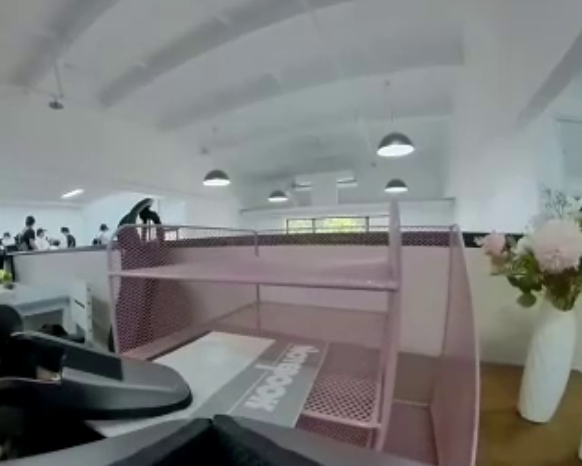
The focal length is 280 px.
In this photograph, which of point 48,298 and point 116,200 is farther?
point 116,200

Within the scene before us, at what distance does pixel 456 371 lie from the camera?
0.292 meters

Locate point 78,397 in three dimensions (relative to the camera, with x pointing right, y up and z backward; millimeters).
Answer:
(-94, -74, -87)

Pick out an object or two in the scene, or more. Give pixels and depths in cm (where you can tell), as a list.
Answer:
- organizer (439, 345)
- notebook (265, 375): 17.7 cm

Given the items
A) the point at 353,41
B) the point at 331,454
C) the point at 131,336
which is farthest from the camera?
the point at 353,41

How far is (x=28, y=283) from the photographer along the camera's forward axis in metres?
1.456

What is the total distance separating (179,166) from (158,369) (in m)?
5.573

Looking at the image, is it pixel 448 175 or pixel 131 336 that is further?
pixel 448 175

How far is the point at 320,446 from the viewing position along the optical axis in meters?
0.073

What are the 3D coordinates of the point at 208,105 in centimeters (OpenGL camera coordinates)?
(-126.0, 214.1, -433.1)

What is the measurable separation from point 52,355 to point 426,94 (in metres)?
5.129

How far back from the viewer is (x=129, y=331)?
217 mm

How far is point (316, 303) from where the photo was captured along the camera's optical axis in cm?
48.6

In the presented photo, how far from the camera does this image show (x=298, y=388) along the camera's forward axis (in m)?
0.162

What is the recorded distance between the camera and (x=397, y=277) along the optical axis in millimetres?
141

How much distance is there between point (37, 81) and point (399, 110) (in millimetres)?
5439

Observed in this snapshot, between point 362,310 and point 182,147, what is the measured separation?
5561 millimetres

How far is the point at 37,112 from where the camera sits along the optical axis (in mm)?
3030
